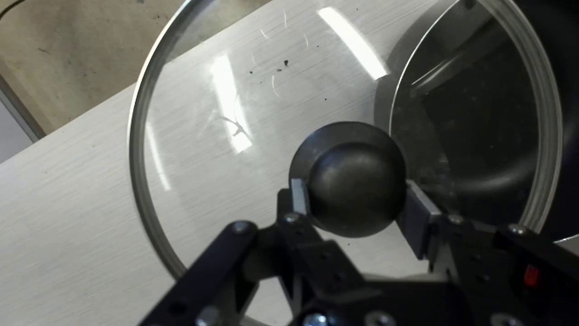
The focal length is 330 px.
Relative to the camera, the lid at (262, 117) sits at a depth of 39.7 cm.
The vector from the lid at (262, 117) to the surface at (116, 235) has a length of 27.1 cm.
Between the surface at (116, 235) and the pot at (558, 59), the one that lies farther from the camera is the surface at (116, 235).
From the lens, the surface at (217, 123) is about 40.2 cm away.
The segment joining the pot at (558, 59) and the surface at (199, 57) has a length of 36.9 cm.
The surface at (280, 127) appears at a camera distance of 39.9 cm.
